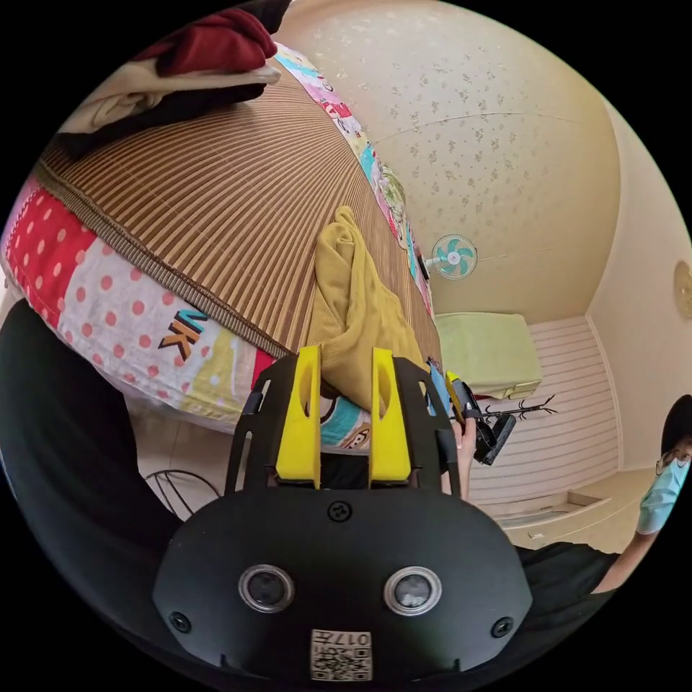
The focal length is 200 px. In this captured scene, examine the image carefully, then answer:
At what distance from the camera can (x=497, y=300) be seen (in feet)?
6.115

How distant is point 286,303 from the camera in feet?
0.596

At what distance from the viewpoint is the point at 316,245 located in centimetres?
24.5

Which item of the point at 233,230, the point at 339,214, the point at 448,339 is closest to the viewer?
the point at 233,230

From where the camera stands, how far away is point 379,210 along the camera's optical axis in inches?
26.72

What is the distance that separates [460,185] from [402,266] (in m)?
1.020

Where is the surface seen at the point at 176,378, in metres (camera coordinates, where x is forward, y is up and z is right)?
(0.110, -0.019, -0.119)

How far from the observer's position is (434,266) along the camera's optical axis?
142.4 centimetres

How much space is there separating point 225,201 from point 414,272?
109.7 centimetres

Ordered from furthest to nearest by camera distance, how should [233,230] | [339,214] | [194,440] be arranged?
[194,440], [339,214], [233,230]

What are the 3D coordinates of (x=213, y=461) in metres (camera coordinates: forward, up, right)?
(0.557, -0.384, -0.475)

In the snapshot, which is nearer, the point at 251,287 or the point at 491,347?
the point at 251,287

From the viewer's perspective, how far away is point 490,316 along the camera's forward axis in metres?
1.997

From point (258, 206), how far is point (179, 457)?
29.00 inches

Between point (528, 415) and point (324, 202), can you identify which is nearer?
point (324, 202)

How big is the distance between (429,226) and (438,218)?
0.100 m

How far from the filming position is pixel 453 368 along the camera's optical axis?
6.393 ft

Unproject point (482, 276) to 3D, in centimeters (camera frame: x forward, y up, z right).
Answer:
(165.2, 72.8, 129.0)

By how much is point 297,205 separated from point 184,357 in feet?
0.739

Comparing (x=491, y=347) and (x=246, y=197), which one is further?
(x=491, y=347)

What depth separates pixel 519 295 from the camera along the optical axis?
5.638 feet

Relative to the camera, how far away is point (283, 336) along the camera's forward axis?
17.3cm

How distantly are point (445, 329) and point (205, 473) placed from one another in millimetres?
2356
